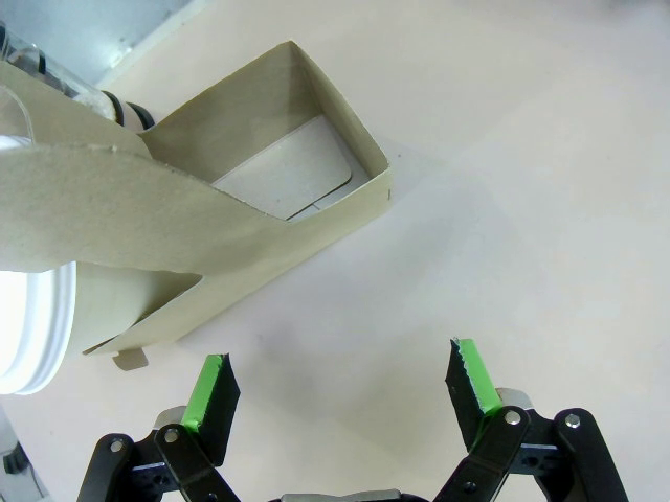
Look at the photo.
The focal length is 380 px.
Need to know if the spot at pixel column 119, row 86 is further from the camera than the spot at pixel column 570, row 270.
Yes.
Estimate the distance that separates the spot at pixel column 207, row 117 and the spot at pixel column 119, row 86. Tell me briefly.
Approximately 158mm.
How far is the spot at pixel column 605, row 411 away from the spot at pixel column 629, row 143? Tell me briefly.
It's about 199mm.
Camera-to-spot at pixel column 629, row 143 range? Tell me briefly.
Its depth is about 217mm.
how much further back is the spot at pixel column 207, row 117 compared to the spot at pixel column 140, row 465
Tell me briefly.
Around 120mm deeper.
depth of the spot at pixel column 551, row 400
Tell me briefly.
214mm.
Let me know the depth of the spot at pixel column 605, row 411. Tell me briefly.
Close to 206mm.
